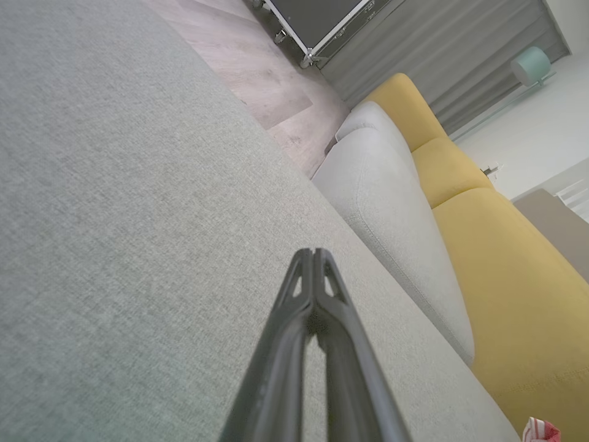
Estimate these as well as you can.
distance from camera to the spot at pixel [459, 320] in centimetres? 71.7
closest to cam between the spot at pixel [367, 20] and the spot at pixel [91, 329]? spot at pixel [91, 329]
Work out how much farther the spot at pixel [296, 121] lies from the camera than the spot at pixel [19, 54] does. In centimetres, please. 155.3
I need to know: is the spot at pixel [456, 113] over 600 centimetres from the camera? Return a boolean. False
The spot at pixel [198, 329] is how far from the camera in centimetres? 15.3
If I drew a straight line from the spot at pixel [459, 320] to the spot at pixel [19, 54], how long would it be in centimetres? 86.0
